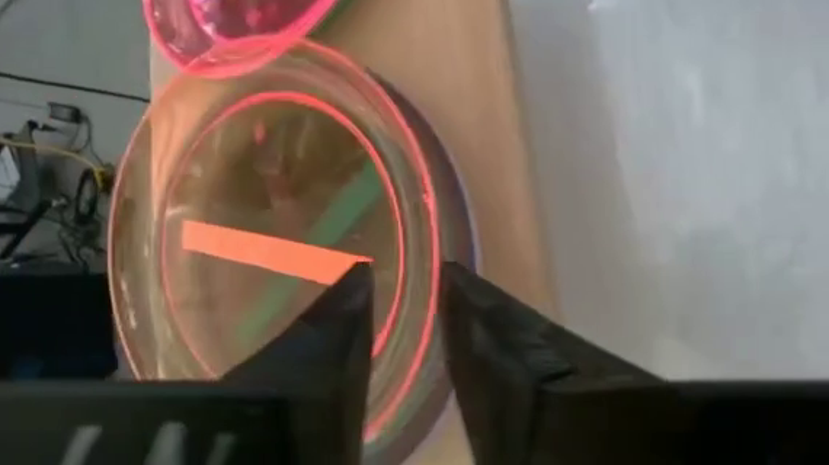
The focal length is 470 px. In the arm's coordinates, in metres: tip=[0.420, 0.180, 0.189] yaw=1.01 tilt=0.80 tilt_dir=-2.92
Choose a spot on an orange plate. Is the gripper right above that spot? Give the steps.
Orange plate: pixel (262, 256)
Going straight down, the gripper lands at: (588, 292)
Offset right in the image ≈ -0.092 m
Offset up in the image ≈ 0.015 m
Image right, in the arm's axes = (cos(yaw), sin(yaw)) = (cos(1.01), sin(1.01)) = (0.532, 0.847)
Image up, in the arm's axes = (-sin(yaw), cos(yaw)) = (-0.847, 0.532)
Move = offset right × image right + offset up × image up = -0.092 × (0.532, 0.847) + 0.015 × (-0.847, 0.532) = (-0.062, -0.070) m
Goal = tip + move = (0.420, 0.180) + (-0.062, -0.070) = (0.358, 0.110) m
Distance to move = √((-0.062)² + (-0.070)²) = 0.094 m
Lined up (within 0.02 m)? 0.094 ≥ 0.02, so no
